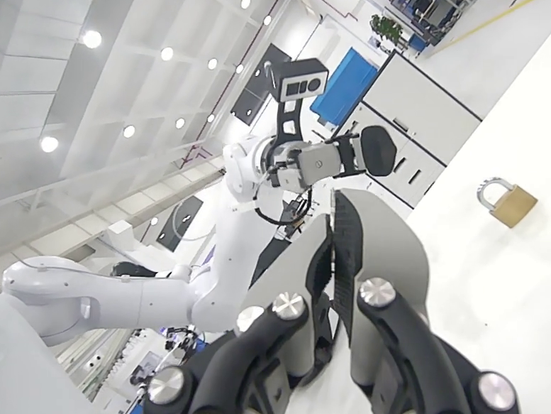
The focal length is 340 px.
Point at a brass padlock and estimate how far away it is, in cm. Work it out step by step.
Pixel: (515, 204)
Edge pixels: (492, 216), (515, 184)
Size in pixels = √((515 - 492)² + (216 - 184)²) = 39 px
Physical size ≈ 4.2 cm
Distance from the camera = focal length · physical size / size in pixels = 340 · 4.2 / 39 = 36.6 cm
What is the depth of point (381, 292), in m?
0.09
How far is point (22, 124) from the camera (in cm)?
330.4
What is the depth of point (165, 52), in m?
4.65
